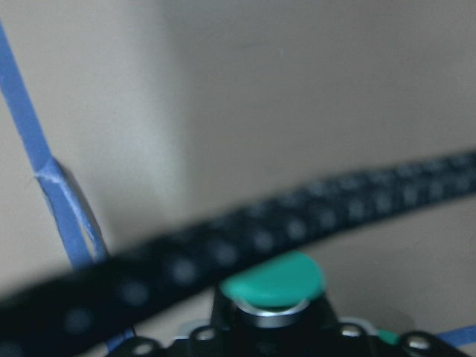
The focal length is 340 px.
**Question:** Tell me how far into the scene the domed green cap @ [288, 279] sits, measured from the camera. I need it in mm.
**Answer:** Approx. 135 mm

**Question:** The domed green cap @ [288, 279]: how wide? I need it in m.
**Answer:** Approx. 0.018 m

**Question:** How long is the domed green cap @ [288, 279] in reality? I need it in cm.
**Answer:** Approx. 3.8 cm

